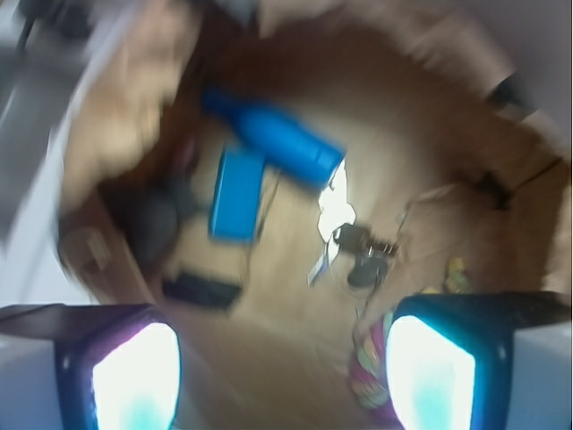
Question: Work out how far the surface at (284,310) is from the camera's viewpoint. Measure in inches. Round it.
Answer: 8 inches

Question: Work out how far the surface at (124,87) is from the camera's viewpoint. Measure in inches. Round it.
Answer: 5 inches

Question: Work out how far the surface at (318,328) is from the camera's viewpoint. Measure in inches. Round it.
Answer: 8 inches

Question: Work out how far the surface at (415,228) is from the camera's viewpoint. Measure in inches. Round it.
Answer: 9 inches

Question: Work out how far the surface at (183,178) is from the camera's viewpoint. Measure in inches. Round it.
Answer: 8 inches

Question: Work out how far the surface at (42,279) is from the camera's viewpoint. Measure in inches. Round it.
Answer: 8 inches

